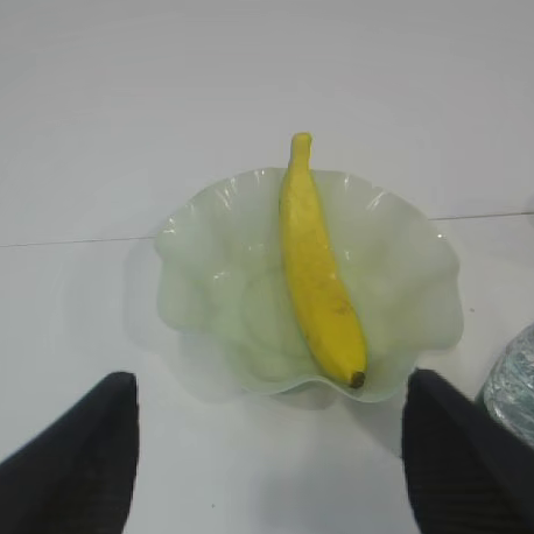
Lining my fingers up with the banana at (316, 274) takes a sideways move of 4 centimetres right.
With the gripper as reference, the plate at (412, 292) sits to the right.
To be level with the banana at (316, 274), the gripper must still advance 29 centimetres.
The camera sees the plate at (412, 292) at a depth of 43 centimetres.
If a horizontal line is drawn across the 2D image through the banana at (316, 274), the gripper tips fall below it.
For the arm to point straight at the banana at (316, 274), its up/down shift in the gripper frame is 9 centimetres down.
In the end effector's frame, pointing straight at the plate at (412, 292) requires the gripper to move down.
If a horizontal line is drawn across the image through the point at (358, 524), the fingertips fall above it.
